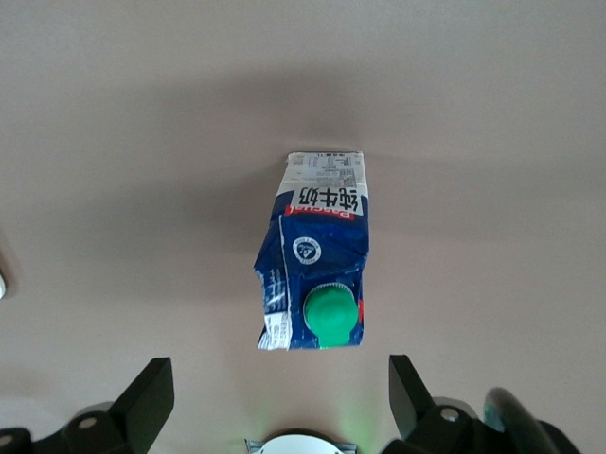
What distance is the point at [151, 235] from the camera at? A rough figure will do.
Roughly 44cm from the viewpoint.

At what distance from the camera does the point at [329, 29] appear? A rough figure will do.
Around 32cm.

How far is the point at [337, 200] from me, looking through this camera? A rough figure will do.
About 26cm from the camera.

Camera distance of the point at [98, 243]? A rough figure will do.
Maybe 45cm.

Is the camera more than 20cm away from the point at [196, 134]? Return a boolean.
true

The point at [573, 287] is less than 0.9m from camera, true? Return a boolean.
true

